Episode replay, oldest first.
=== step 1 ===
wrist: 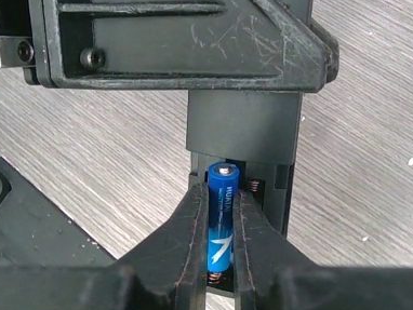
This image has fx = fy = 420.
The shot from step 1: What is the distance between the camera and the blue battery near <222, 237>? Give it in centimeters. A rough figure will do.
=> ~14 cm
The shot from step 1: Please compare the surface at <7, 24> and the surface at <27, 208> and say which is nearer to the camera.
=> The surface at <7, 24>
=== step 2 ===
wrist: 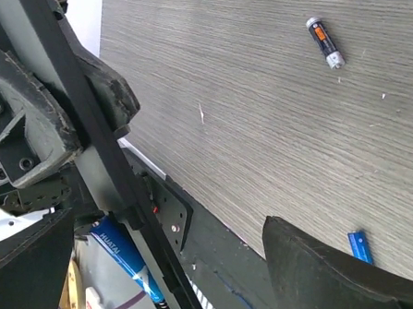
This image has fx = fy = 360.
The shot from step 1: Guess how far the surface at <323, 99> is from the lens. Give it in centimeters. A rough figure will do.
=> ~30 cm
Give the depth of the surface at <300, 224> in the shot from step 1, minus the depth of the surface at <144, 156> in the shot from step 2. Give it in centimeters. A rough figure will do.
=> -22 cm
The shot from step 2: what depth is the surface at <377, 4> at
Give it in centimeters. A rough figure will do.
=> ~25 cm
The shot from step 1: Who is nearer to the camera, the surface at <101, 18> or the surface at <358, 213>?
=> The surface at <101, 18>
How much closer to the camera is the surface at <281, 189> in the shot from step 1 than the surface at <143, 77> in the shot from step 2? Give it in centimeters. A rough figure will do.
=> 36 cm
